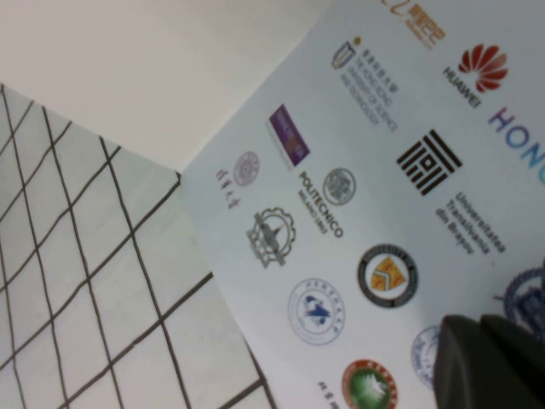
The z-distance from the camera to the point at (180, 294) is 0.240 m.
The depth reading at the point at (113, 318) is 0.271 m.
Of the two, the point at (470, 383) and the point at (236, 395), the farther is the point at (236, 395).
